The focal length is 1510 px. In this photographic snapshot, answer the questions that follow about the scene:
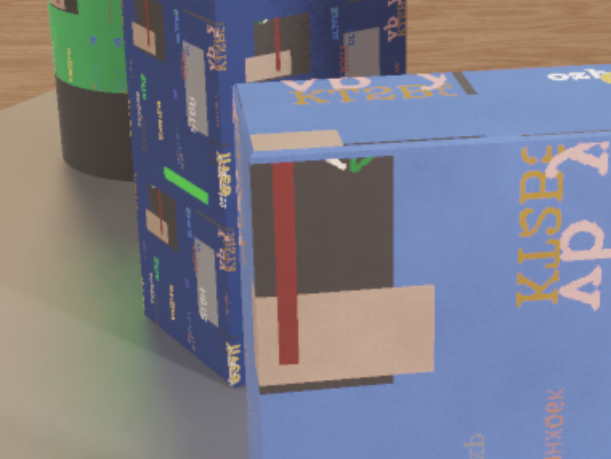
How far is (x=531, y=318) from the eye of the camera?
0.270m

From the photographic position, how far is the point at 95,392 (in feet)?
1.605

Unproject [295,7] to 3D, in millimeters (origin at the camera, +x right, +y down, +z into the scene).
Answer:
(-3, -67, 453)

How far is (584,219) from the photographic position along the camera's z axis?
10.39 inches

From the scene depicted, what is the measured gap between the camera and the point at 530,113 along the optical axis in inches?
10.54

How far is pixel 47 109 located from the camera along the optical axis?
0.755 metres

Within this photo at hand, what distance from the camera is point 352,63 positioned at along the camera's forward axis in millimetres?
471

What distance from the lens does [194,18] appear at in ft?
1.481

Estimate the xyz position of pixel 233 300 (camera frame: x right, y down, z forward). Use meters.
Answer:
(-0.023, 0.022, 0.476)

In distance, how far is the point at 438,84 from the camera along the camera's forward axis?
0.284m

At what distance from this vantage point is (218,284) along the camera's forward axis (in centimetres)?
48.0

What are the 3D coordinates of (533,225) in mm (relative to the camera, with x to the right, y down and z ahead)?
(40, -1, 263)
